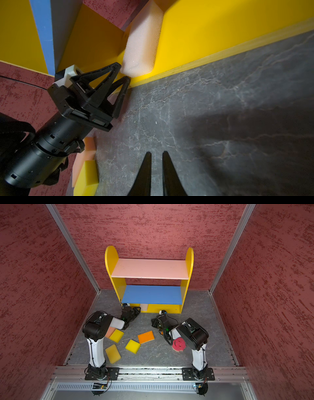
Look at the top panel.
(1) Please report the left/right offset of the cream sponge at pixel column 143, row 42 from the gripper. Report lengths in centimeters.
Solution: The lateral move that lines the hand up with the cream sponge at pixel column 143, row 42 is 1.6 centimeters to the left.
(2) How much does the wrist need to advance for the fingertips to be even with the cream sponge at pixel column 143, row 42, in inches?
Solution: Ignoring sideways offset, the cream sponge at pixel column 143, row 42 is ahead of the fingertips along the approach axis by 4.9 inches.
